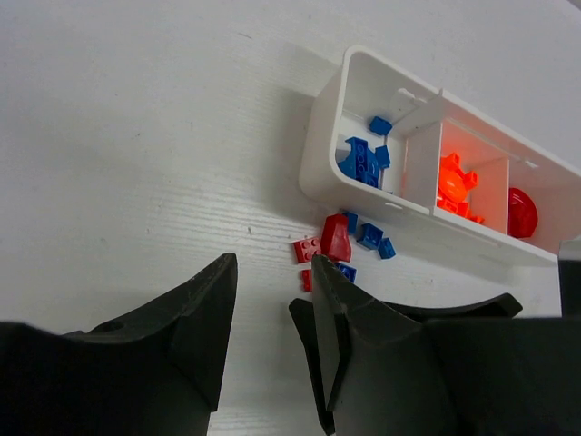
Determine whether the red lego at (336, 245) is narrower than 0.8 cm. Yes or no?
no
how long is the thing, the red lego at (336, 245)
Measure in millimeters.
33 mm
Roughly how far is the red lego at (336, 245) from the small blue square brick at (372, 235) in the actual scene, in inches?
1.6 in
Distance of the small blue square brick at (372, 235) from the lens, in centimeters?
28.0 cm
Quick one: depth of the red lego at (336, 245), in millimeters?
254 mm
